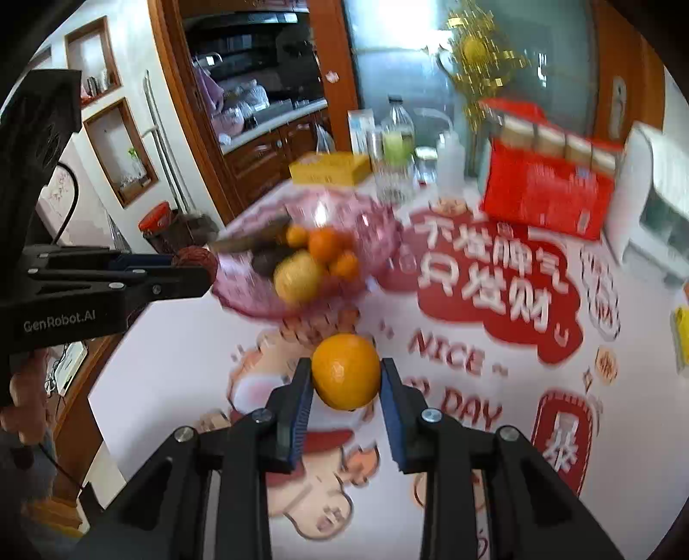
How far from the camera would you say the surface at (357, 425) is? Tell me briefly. Looks like 0.248 meters.
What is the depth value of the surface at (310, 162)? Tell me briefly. I'd estimate 0.599 meters.
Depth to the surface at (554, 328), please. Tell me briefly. About 0.274 meters from the camera.
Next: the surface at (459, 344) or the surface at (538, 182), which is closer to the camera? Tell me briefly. Going with the surface at (459, 344).
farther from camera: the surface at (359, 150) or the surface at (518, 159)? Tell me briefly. The surface at (359, 150) is further away.
